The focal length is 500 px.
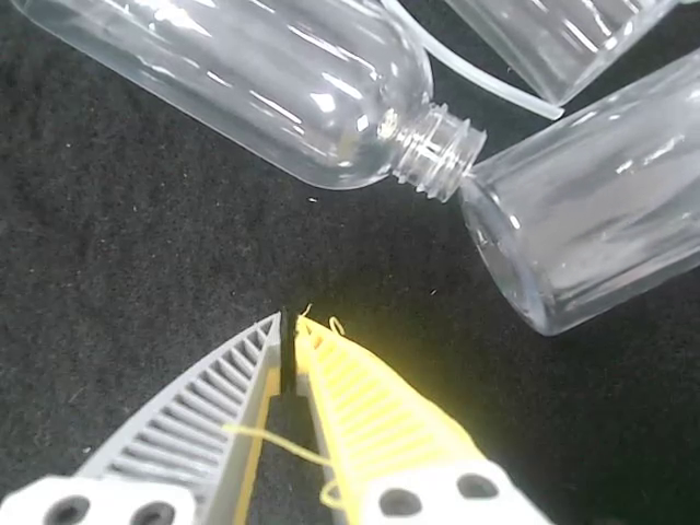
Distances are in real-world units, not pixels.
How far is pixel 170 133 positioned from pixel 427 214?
0.278 feet

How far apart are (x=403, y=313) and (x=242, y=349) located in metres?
0.056

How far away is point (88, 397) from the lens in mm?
154

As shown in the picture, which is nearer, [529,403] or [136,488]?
[136,488]

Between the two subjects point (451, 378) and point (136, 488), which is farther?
point (451, 378)

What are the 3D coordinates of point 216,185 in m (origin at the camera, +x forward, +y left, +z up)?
(0.155, 0.038, 0.022)

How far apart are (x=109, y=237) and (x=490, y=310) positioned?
0.120m

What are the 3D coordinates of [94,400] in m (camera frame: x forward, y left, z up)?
(0.154, 0.075, -0.045)

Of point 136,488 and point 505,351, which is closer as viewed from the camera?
point 136,488

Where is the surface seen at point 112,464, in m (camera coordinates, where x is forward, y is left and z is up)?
(0.080, 0.036, -0.034)

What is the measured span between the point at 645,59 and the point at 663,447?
0.114 meters

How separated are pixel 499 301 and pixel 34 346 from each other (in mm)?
145

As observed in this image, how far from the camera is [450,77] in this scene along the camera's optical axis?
150mm

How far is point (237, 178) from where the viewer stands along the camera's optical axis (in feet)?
0.507

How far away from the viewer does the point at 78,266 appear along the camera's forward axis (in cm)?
15.7

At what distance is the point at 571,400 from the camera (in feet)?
0.481

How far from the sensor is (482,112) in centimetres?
14.8

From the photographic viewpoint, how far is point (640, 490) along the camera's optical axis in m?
0.144

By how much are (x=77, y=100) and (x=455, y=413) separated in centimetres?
15.4

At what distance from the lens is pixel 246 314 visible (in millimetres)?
153

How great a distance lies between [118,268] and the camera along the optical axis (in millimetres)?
156
